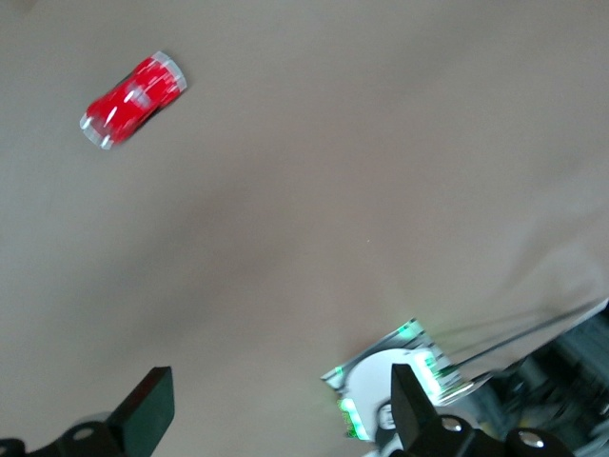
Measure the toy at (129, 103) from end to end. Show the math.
Physical span ≈ 13.0 cm
Edge pixels: (89, 138), (177, 64)
Apparent span = √((177 - 89)² + (138 - 64)²) = 115 px
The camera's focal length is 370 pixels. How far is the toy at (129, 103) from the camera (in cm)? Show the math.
Distance = focal length × physical span / apparent span = 370 × 13.0 / 115 = 41.8 cm
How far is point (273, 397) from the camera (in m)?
0.654
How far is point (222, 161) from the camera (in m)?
0.452
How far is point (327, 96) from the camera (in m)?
0.439
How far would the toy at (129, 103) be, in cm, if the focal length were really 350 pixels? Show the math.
Distance = focal length × physical span / apparent span = 350 × 13.0 / 115 = 39.6 cm
